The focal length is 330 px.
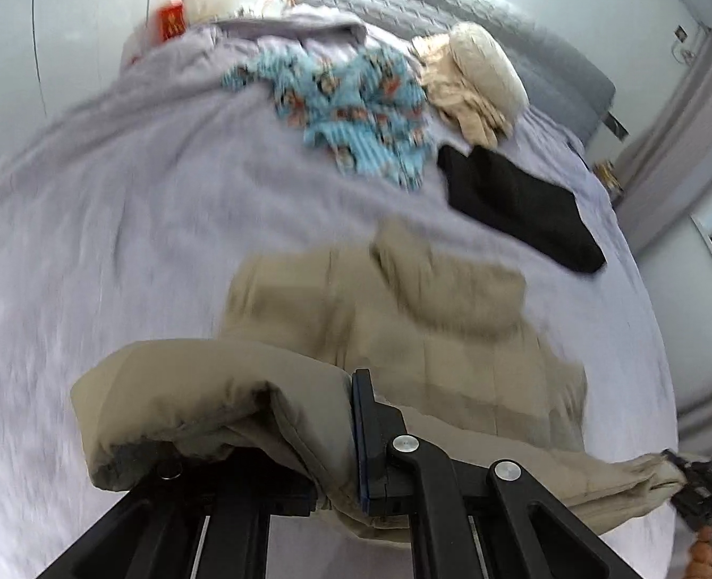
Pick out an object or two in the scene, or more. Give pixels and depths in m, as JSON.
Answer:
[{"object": "folded black garment", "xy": [517, 203], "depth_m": 0.620}, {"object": "puffy beige jacket", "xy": [389, 315], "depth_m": 0.366}, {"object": "bed", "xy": [97, 250], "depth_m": 0.307}]

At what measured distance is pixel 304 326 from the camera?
0.32m

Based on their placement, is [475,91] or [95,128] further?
[475,91]

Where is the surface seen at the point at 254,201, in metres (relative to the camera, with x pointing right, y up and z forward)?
(-0.142, 0.124, 0.437)

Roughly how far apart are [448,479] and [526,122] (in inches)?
55.27

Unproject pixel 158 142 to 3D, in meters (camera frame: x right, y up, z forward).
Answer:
(-0.307, 0.235, 0.412)

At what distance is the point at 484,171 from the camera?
24.80 inches

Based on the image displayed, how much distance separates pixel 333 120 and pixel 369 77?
0.14 m

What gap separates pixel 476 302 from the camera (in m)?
0.41

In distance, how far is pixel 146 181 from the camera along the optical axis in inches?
15.06

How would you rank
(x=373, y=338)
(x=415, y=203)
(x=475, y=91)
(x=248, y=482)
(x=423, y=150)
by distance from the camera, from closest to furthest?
(x=248, y=482) → (x=373, y=338) → (x=415, y=203) → (x=423, y=150) → (x=475, y=91)

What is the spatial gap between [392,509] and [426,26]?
1601 mm

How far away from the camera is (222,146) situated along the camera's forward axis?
1.597ft

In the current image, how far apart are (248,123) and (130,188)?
275mm

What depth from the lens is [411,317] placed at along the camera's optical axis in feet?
1.24

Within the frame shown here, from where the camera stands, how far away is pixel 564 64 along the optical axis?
1032 mm

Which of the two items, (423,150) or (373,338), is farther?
(423,150)

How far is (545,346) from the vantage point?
42.3 cm
